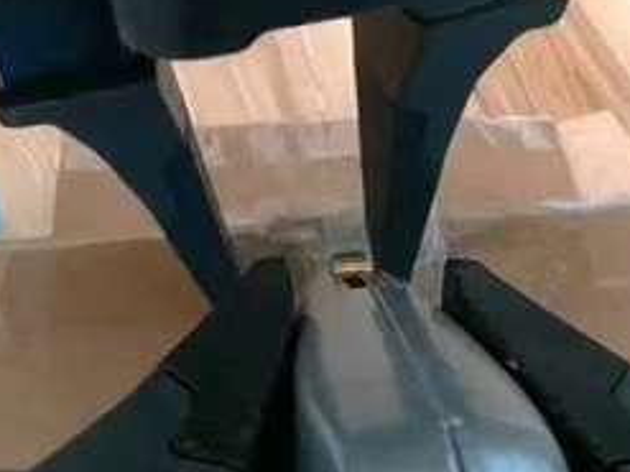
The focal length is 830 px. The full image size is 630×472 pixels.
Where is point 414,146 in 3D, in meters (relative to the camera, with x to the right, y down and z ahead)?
(0.021, -0.020, 0.181)

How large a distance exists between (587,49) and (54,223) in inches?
9.74

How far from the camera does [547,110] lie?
1.181 feet

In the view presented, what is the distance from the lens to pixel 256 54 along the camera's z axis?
384 mm

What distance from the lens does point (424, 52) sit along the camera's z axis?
165 mm

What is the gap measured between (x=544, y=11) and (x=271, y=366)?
115mm

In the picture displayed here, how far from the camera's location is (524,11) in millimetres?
163

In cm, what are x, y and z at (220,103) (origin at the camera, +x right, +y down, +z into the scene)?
(-4.2, -5.9, 36.6)

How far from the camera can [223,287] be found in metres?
0.20

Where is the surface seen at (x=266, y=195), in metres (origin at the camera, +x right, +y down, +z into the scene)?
(-0.020, -0.017, 0.332)

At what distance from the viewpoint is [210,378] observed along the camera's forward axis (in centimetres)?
7.4

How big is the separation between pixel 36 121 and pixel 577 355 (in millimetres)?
112

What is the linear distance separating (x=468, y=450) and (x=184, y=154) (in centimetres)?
11.9

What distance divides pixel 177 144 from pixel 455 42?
0.06 meters

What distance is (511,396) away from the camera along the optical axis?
2.78 inches

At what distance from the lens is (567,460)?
0.07 m

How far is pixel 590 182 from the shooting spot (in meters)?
0.34

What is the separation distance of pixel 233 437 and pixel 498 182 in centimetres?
28.8
